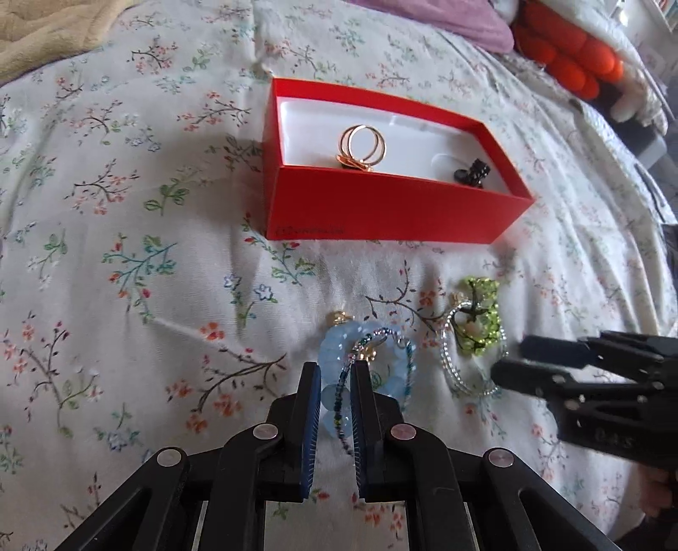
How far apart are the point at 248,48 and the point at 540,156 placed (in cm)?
38.9

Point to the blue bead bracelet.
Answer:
(373, 360)

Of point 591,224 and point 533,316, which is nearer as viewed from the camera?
point 533,316

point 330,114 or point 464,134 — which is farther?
point 464,134

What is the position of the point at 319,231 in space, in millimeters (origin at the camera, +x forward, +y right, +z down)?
(180, -12, -31)

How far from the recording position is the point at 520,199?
18.3 cm

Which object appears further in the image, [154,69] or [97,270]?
[154,69]

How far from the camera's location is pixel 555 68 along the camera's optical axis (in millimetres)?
557

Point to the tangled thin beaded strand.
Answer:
[339, 407]

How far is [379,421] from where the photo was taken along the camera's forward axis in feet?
0.281

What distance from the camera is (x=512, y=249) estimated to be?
0.229 m

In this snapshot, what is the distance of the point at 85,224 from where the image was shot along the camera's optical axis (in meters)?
0.142

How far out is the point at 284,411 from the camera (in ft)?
0.294

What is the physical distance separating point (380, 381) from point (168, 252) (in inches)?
5.20

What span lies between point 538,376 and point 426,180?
12.6 centimetres

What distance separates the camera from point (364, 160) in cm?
17.6

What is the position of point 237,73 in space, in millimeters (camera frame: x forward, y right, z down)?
(245, -101, -210)

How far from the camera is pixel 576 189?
0.335 metres

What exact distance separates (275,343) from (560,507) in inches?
5.35
